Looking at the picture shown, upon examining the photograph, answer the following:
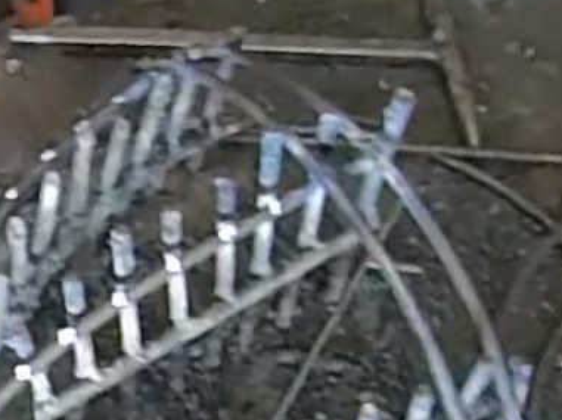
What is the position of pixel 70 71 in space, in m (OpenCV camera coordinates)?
(-0.099, -0.065, 0.492)

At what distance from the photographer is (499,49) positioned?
0.539 metres

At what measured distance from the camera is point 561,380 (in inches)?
17.33

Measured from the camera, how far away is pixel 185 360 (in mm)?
419

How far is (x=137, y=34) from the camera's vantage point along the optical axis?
49.9 centimetres

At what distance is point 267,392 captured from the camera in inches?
16.60

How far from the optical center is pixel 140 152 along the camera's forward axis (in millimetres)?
419

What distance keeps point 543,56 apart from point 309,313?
0.651ft

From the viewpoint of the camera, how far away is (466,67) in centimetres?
52.8

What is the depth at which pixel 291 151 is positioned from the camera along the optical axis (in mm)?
348

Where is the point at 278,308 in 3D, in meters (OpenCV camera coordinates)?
(-0.001, 0.041, 0.435)

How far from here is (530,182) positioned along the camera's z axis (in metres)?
0.502

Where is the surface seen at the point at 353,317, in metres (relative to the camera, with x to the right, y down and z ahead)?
(0.031, 0.046, 0.448)
